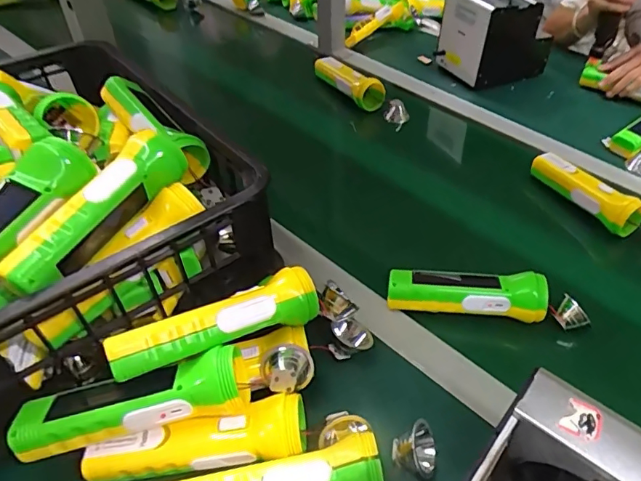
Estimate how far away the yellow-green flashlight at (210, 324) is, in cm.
40.2
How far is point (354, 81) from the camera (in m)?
0.839
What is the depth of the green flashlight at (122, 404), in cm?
37.5
